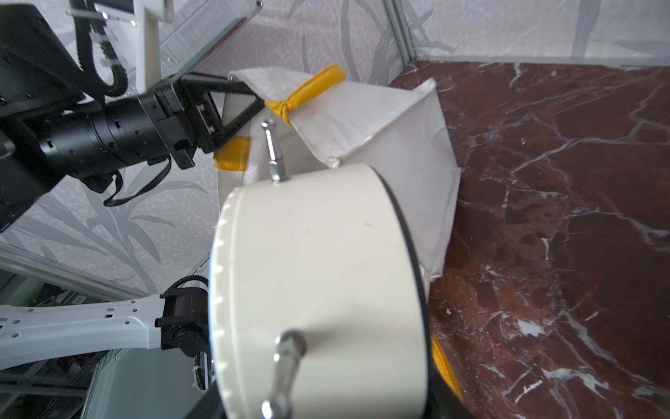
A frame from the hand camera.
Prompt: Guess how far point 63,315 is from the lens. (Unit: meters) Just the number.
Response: 0.330

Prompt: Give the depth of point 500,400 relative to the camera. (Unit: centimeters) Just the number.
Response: 23.3

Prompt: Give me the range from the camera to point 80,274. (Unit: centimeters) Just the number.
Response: 58.5

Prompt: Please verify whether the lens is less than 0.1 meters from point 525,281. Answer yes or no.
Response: No.

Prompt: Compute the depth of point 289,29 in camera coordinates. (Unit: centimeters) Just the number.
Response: 55.7

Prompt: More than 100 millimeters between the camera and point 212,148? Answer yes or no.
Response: Yes.

